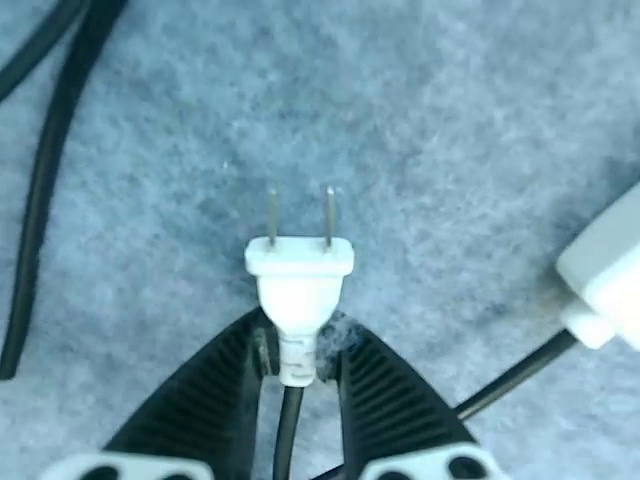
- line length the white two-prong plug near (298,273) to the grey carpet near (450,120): 48mm
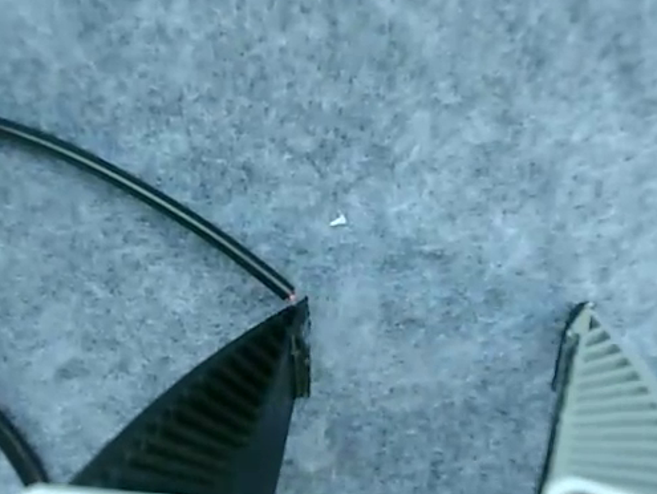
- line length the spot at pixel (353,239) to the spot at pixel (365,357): 27mm
